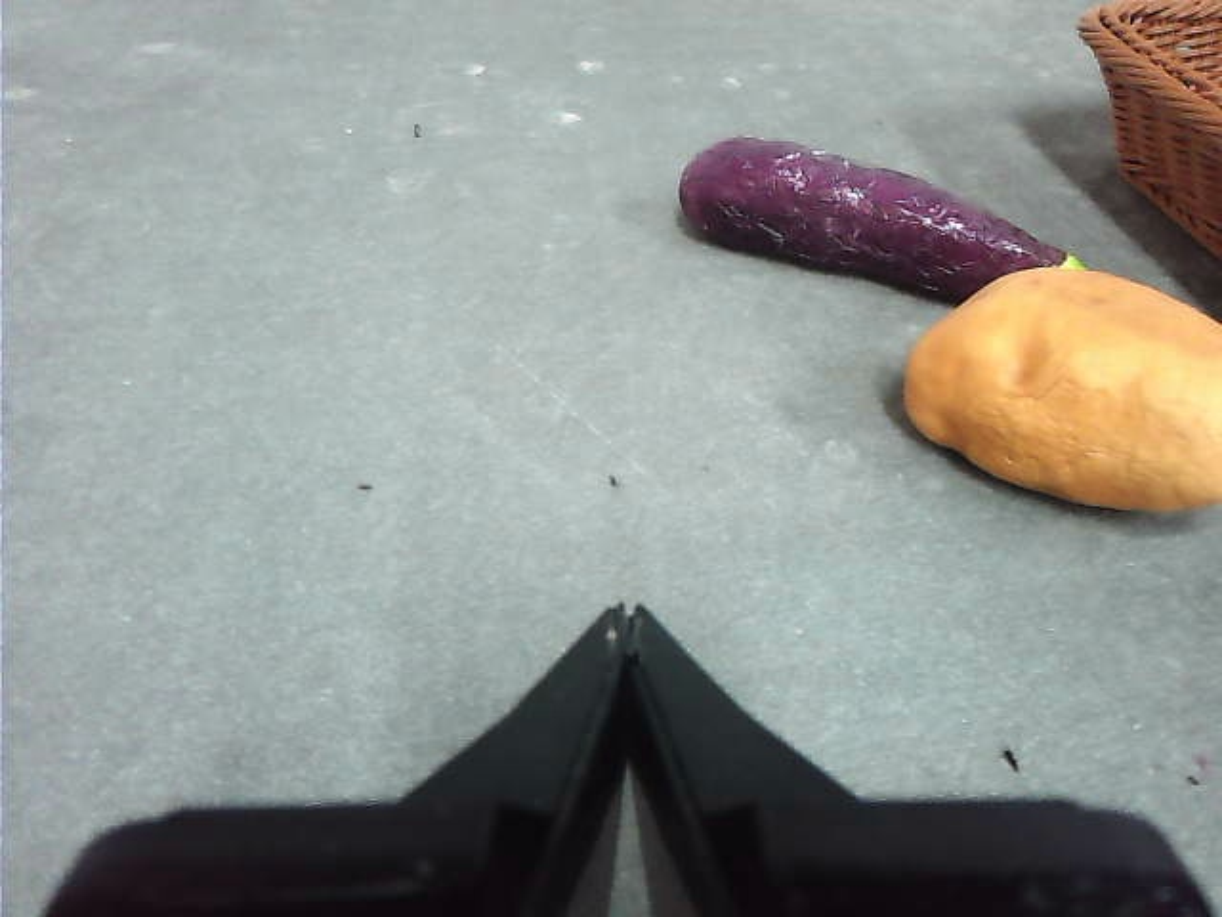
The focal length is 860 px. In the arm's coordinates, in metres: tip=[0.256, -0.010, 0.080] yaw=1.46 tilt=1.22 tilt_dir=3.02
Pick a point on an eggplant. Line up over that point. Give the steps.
Eggplant: at (783, 199)
Going straight down, the gripper lands at: (619, 851)
Offset right in the image: about 0.061 m
Offset up in the image: about 0.230 m
Image right, in the arm's axes = (cos(yaw), sin(yaw)) = (cos(1.46), sin(1.46)) = (0.111, 0.994)
Image up, in the arm's axes = (-sin(yaw), cos(yaw)) = (-0.994, 0.111)
Move = offset right * image right + offset up * image up = 0.061 * (0.111, 0.994) + 0.230 * (-0.994, 0.111) = (-0.222, 0.086) m
New position = tip + move = (0.256, -0.010) + (-0.222, 0.086) = (0.034, 0.076) m
Length of the move = sqrt((-0.222)^2 + 0.086^2) = 0.238 m
Lined up to begin with (within 0.02 m)? 0.238 >= 0.02, so no
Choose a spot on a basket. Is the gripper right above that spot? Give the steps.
Basket: at (1169, 144)
Going straight down, the gripper lands at: (619, 851)
Offset right in the image: about 0.220 m
Offset up in the image: about 0.266 m
Image right, in the arm's axes = (cos(yaw), sin(yaw)) = (cos(1.46), sin(1.46)) = (0.111, 0.994)
Image up, in the arm's axes = (-sin(yaw), cos(yaw)) = (-0.994, 0.111)
Move = offset right * image right + offset up * image up = 0.220 * (0.111, 0.994) + 0.266 * (-0.994, 0.111) = (-0.240, 0.248) m
New position = tip + move = (0.256, -0.010) + (-0.240, 0.248) = (0.016, 0.238) m
Length of the move = sqrt((-0.240)^2 + 0.248^2) = 0.345 m
Lined up (within 0.02 m)? 0.345 >= 0.02, so no
